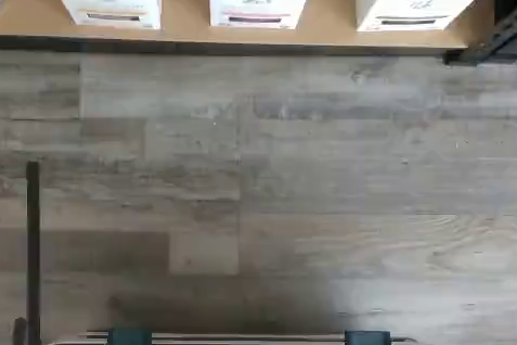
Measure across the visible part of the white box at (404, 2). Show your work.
True size ~ 14.9 cm
Edges: (356, 2), (470, 2)
Apparent size = 470 - 356 = 114 px
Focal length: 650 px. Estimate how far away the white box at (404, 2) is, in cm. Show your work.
Depth = focal length * true size / apparent size = 650 * 14.9 / 114 = 85.0 cm
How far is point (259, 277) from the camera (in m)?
0.987
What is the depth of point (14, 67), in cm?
100.3
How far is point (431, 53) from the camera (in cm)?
96.6
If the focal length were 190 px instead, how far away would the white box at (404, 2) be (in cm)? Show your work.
Depth = focal length * true size / apparent size = 190 * 14.9 / 114 = 24.8 cm
